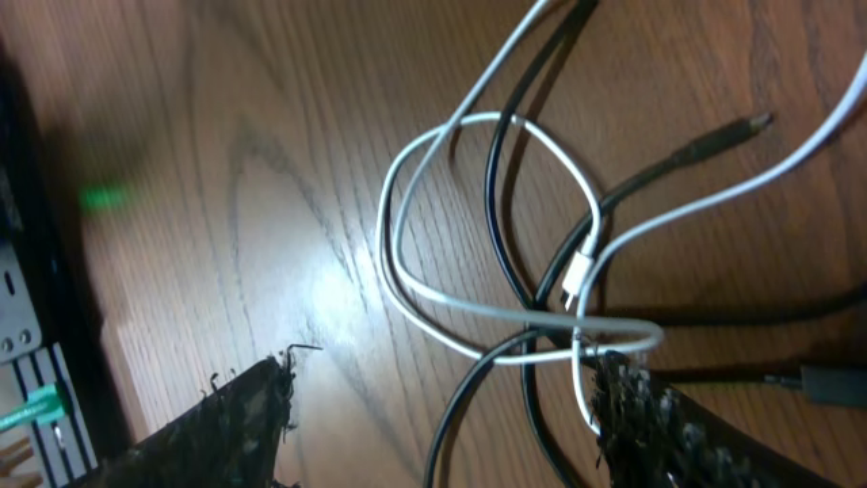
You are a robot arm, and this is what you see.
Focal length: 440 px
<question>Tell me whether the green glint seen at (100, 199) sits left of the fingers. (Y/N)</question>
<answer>Y.</answer>
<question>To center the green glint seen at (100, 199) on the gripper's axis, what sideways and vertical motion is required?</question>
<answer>21 centimetres left; 2 centimetres down.</answer>
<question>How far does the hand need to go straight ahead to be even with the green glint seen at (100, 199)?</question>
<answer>20 centimetres.</answer>
